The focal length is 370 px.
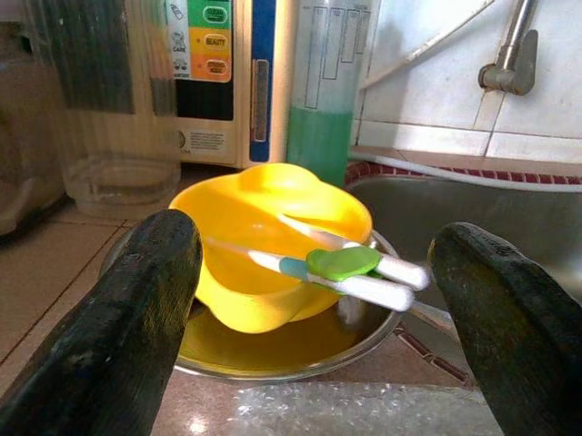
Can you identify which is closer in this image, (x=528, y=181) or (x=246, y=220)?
(x=246, y=220)

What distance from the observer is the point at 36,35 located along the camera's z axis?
0.788 ft

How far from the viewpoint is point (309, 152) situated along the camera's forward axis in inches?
13.21

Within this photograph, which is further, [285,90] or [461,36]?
[461,36]

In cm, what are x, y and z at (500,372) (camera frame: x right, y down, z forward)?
(4.1, 3.1, 7.2)

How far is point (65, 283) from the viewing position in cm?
22.1

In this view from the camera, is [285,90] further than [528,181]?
No

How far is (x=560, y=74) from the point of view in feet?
1.62

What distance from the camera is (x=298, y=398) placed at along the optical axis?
0.15m

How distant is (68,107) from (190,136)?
97mm

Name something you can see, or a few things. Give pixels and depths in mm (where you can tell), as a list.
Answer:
- green band [346,269]
- shallow metal dish [365,341]: 163 mm
- yellow plastic bowl [264,228]: 246 mm

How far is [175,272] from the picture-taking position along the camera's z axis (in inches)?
3.18

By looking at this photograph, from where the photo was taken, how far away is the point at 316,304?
0.16 metres

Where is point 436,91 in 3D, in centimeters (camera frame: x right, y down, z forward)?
(19.2, -17.0, 49.7)

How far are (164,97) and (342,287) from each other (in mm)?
252

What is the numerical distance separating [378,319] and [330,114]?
198mm

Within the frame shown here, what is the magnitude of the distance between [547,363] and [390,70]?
0.47 metres

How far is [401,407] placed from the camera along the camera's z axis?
14.7 centimetres
